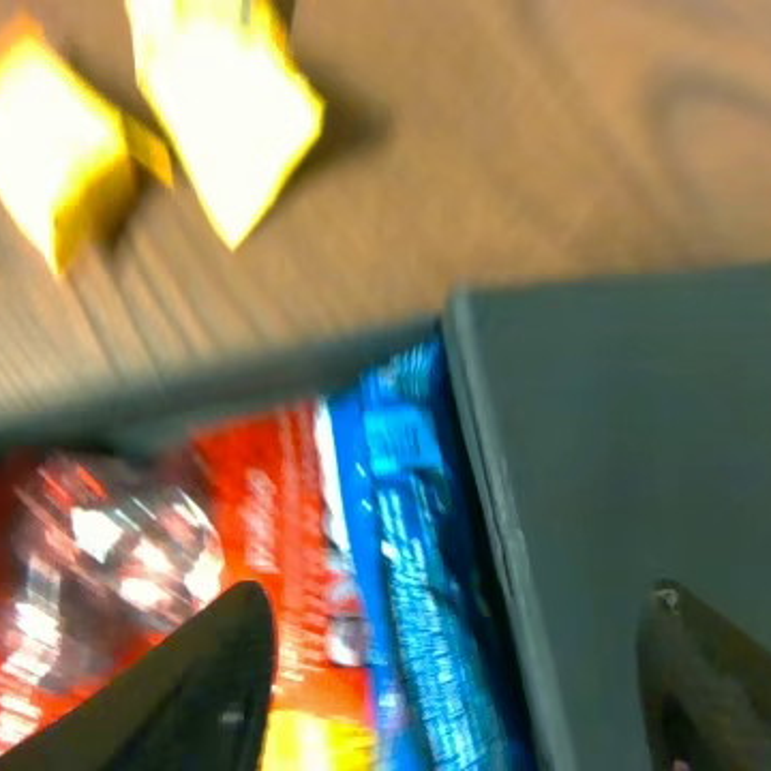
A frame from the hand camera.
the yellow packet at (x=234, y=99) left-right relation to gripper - left
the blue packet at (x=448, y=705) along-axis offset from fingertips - 6.4 centimeters
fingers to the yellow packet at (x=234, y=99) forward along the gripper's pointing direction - 20.3 centimeters
